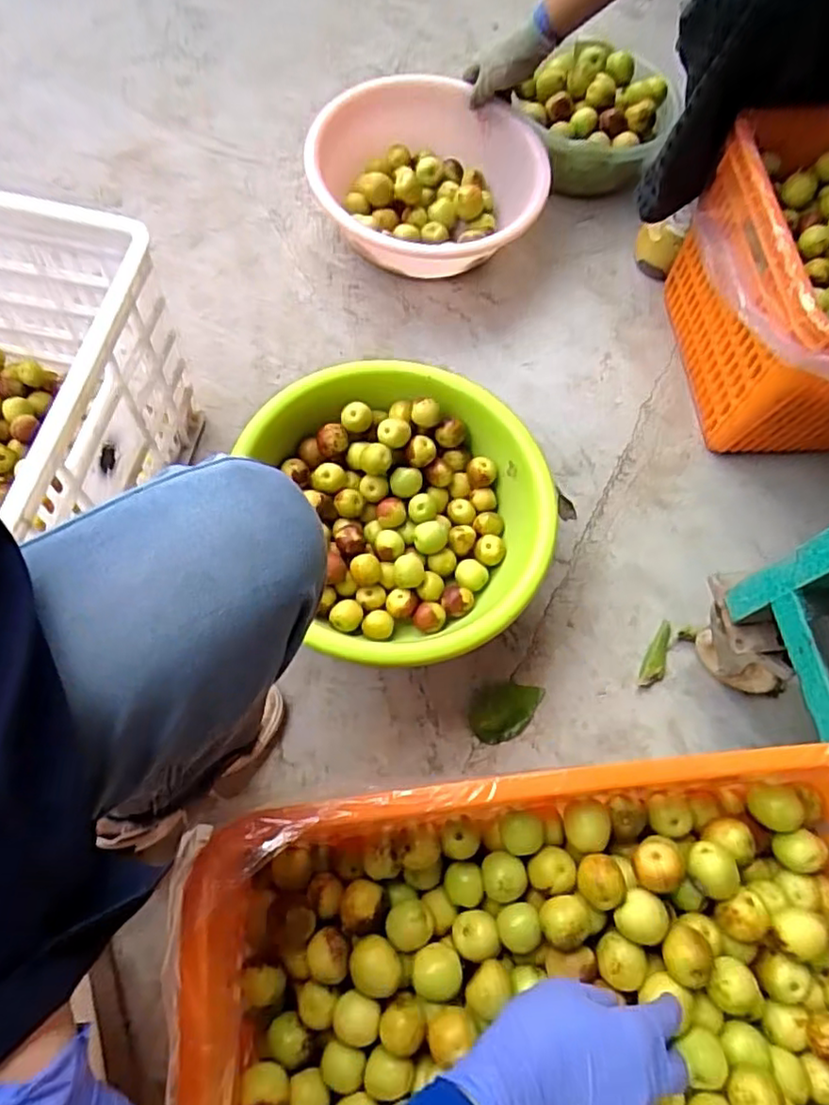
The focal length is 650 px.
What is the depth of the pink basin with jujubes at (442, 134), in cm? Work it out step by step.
Edges: (304, 173), (551, 173)
Physical span ≈ 39.0 cm
Span in the image = 551 - 304 = 247 px
Distance from the camera = focal length × physical span / span in the image = 650 × 39.0 / 247 = 102.6 cm
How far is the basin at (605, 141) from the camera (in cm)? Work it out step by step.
Edges: (512, 106), (676, 106)
Physical span ≈ 28.4 cm
Span in the image = 676 - 512 = 164 px
Distance from the camera = focal length × physical span / span in the image = 650 × 28.4 / 164 = 112.6 cm
